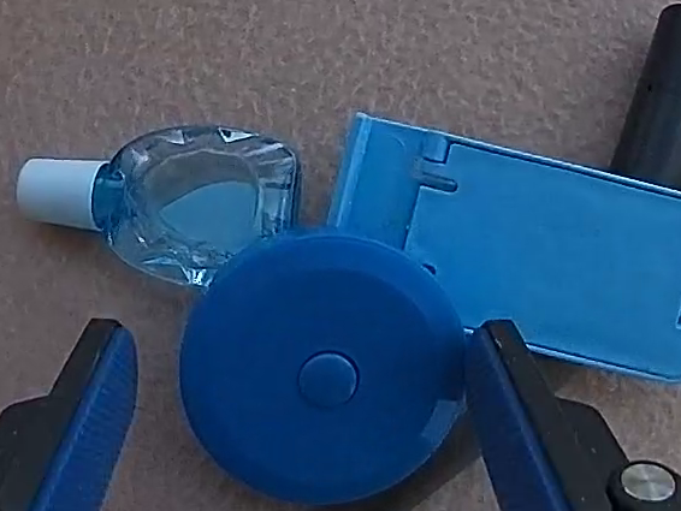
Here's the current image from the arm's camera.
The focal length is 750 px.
(1) Would the small blue bottle make it through a 1 centimeter-wide passage? Reply YES or NO.
Solution: NO
(2) The length of the small blue bottle is what?
Solution: It comes to about 5.5 centimeters.
